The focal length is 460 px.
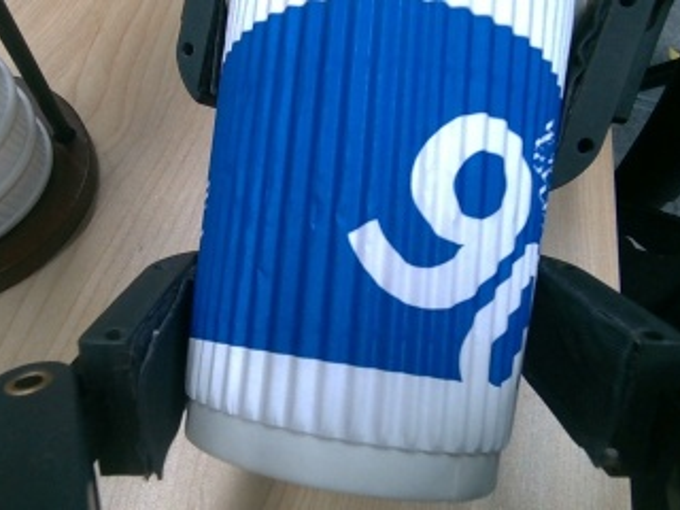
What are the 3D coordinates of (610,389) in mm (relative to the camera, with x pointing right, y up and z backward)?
(39, -20, -69)

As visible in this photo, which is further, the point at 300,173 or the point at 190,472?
the point at 190,472

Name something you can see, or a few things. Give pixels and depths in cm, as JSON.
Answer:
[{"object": "cup", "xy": [368, 243], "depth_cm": 6.0}]

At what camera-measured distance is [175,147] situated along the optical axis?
7.81 inches

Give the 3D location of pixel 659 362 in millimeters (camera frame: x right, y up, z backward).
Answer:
(43, -15, -65)

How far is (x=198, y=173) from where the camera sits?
194 millimetres

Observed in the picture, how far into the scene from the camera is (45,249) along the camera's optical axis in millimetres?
163

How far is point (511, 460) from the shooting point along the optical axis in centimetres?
15.7

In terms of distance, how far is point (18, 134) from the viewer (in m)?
0.148

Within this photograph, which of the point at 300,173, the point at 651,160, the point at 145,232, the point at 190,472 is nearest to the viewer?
the point at 300,173

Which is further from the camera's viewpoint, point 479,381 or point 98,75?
point 98,75

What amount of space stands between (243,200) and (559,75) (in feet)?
0.165

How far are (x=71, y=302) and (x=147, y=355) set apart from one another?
119 millimetres

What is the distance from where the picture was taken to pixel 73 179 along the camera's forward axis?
172 millimetres

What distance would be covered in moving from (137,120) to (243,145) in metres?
0.165

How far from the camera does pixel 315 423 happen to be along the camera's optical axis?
0.060 m

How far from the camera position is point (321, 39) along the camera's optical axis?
0.202 feet

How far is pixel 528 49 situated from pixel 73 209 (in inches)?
6.49
